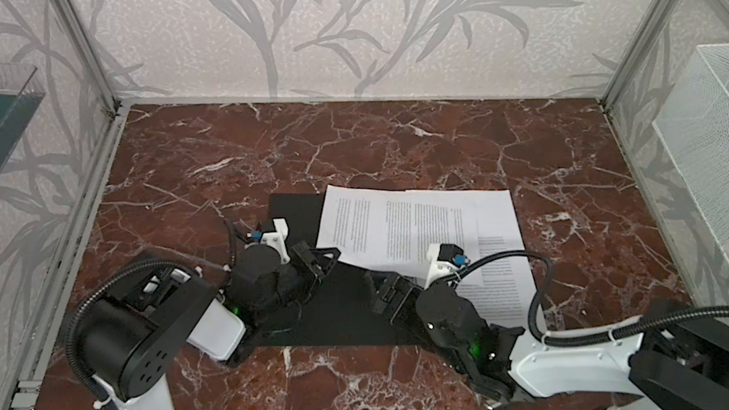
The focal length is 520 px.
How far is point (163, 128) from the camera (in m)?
1.19
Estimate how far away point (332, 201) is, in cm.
105.3
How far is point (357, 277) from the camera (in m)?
0.84
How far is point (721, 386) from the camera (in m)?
0.45
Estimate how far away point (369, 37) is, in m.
1.15
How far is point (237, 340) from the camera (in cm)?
69.2
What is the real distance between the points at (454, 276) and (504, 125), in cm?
53.0
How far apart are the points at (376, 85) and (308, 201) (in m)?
0.35
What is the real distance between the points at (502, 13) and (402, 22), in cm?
21.1
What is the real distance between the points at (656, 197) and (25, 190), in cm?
126.4
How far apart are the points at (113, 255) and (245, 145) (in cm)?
34.7
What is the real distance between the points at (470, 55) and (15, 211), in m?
0.97
